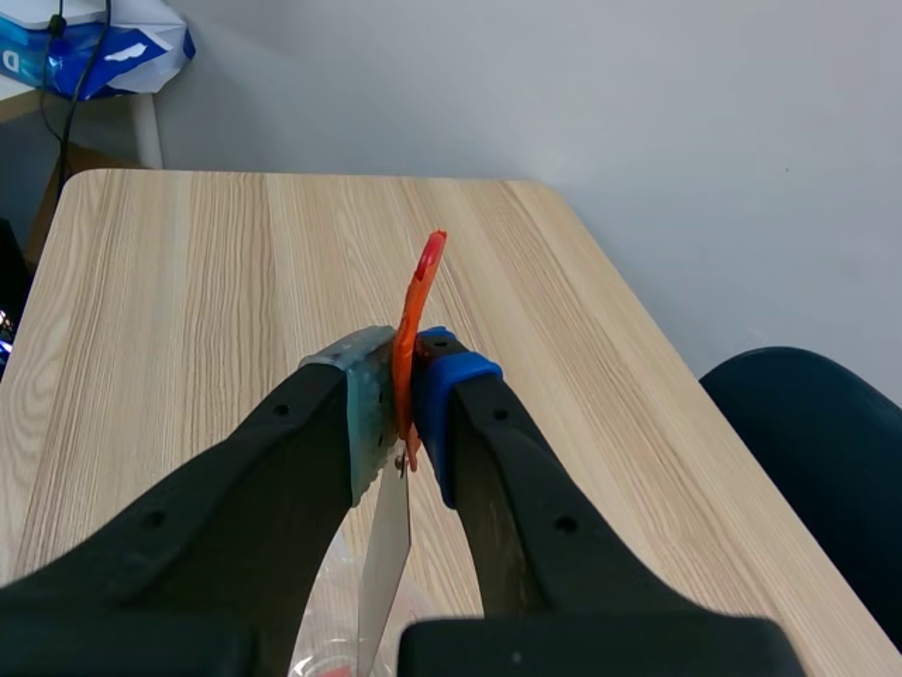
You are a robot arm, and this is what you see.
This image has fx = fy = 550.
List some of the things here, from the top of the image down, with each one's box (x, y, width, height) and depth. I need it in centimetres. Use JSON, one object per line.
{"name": "blue plastic package", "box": [0, 0, 194, 100], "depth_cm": 71.7}
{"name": "dark blue chair", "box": [700, 347, 202, 302], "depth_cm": 48.5}
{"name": "clear plastic container", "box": [289, 535, 145, 142], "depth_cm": 32.5}

